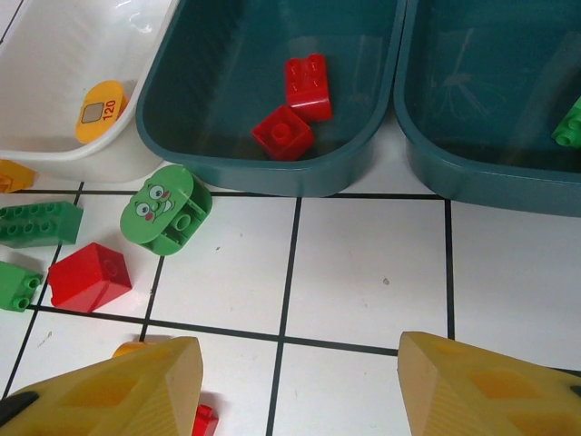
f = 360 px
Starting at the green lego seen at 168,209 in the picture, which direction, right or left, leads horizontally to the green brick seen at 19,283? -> Left.
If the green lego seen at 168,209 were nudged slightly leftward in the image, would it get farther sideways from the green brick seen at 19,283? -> No.
